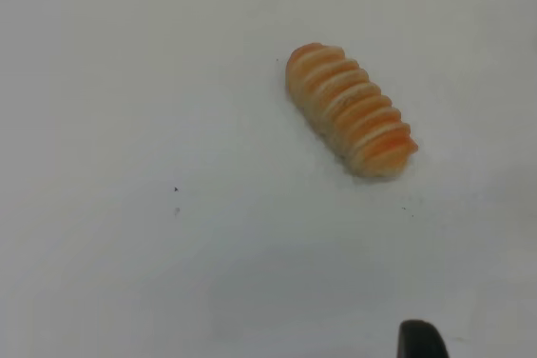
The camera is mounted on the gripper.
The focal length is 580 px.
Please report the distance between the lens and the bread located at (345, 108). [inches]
That's 18.3 inches.
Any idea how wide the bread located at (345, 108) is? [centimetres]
6.0 centimetres
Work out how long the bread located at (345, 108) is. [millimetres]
My estimate is 137 millimetres.
